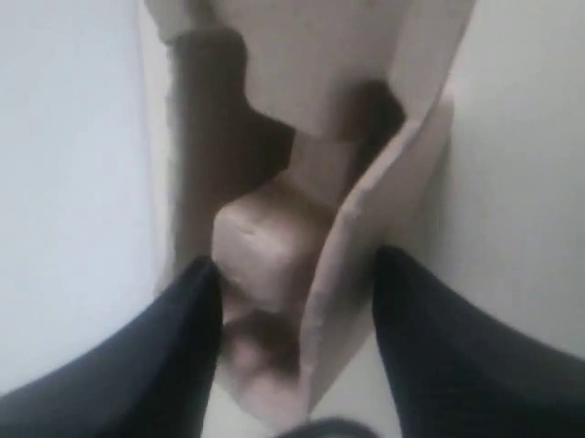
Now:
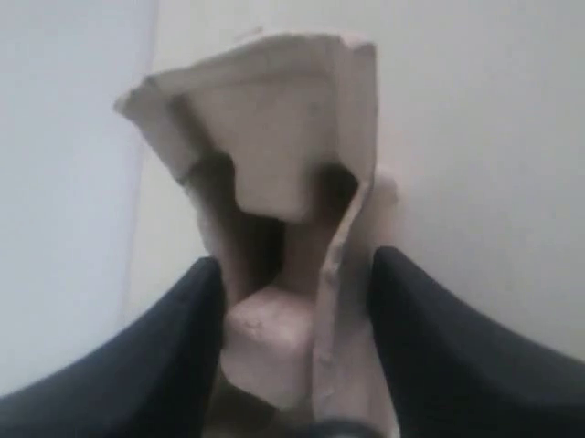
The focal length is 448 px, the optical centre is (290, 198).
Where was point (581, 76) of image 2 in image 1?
out of view
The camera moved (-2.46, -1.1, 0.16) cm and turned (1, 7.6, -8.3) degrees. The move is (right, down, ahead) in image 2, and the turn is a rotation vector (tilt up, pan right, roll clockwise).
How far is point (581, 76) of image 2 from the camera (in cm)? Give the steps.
In image 1: out of view, so can't triangulate
Estimated depth ≈ 10.4 cm
